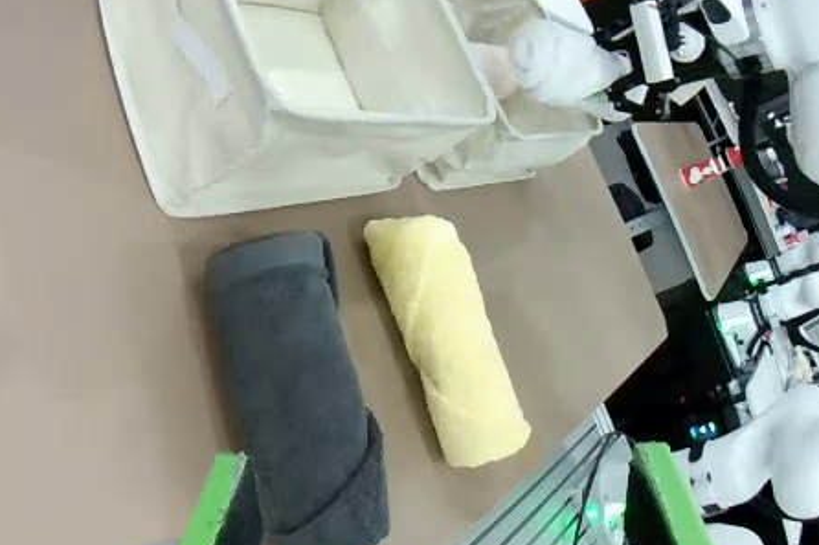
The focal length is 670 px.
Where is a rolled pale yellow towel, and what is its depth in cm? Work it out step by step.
Position in the image: (445, 334)
Endpoints: (404, 217), (496, 461)
Span in pixels = sqrt((496 - 404)^2 + (461 - 217)^2) = 261 px
Physical span ≈ 21.6 cm
Depth = focal length * physical span / span in pixels = 670 * 21.6 / 261 = 55.4 cm
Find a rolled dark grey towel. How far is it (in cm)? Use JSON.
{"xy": [298, 399], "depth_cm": 38.7}
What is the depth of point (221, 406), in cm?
41.6
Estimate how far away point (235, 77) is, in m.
0.38
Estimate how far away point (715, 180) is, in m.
2.57
